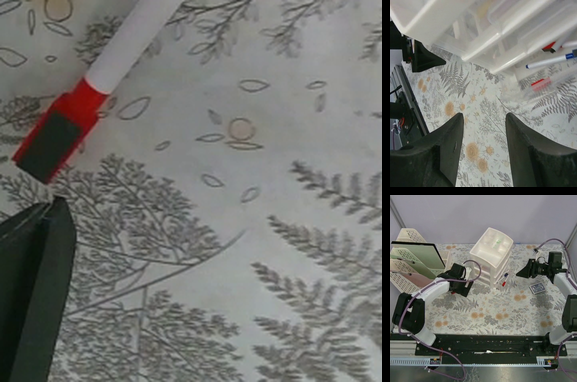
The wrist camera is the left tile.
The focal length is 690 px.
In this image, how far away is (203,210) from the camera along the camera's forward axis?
8.52 inches

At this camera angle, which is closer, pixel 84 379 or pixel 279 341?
pixel 279 341

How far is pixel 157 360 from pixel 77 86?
4.06 inches

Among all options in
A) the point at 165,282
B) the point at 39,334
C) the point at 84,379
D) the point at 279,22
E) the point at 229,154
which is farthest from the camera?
the point at 84,379

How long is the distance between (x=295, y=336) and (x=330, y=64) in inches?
3.73

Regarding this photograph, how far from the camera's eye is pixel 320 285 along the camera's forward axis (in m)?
0.222

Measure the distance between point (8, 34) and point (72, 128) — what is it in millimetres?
34

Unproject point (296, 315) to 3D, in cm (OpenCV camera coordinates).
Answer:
(3.5, 4.1, 22.8)

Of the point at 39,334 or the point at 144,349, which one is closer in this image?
the point at 39,334

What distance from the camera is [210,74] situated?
19.6 cm

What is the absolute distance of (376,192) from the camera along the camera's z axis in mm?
203

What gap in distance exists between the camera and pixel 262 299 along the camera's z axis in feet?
0.748

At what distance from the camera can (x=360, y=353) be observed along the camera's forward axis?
23.1 cm

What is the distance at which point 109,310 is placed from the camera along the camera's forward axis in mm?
241

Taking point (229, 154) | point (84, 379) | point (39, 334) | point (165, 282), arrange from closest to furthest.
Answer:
point (39, 334) < point (229, 154) < point (165, 282) < point (84, 379)

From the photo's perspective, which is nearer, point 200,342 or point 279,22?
point 279,22

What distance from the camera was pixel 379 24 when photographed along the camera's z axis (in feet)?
0.592

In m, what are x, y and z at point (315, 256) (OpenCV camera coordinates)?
(0.040, 0.020, 0.217)

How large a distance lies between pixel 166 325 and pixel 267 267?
4.2 cm

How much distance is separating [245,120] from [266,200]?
2.7 cm

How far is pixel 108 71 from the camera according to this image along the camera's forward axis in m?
0.192

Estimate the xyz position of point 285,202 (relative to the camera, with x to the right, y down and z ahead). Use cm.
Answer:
(2.9, 0.3, 21.0)

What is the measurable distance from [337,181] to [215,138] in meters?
0.039
